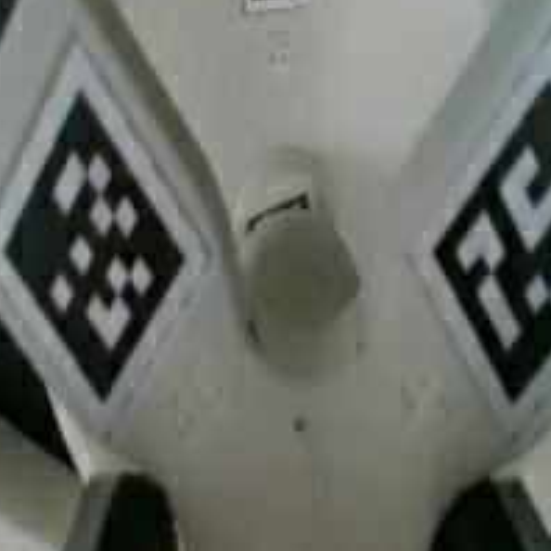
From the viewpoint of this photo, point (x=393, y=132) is one hundred sixty-five millimetres away.
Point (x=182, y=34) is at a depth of one hundred fifty-six millimetres.
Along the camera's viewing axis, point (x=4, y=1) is one hundred sixty-two millimetres out.
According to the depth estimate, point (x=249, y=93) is one hundred sixty-one millimetres from the camera.
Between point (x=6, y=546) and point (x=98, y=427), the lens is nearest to point (x=98, y=427).
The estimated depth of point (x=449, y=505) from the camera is seventy-two millimetres.
